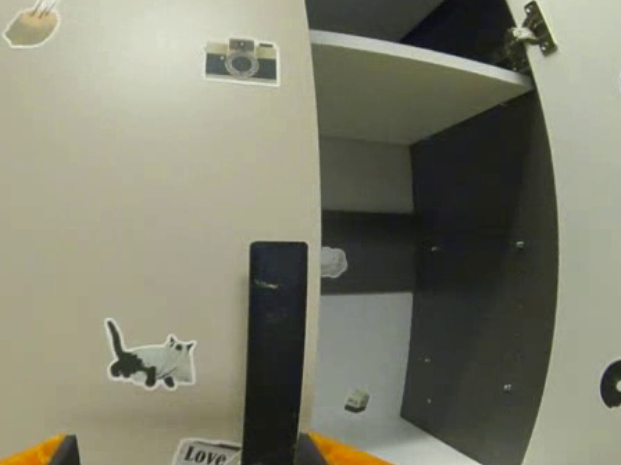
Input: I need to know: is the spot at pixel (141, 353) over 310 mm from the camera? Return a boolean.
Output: False
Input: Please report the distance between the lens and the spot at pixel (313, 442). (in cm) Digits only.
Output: 14.0
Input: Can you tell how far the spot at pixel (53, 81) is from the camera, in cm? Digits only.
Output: 21.2
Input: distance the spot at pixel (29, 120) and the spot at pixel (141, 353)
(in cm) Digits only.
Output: 16.4
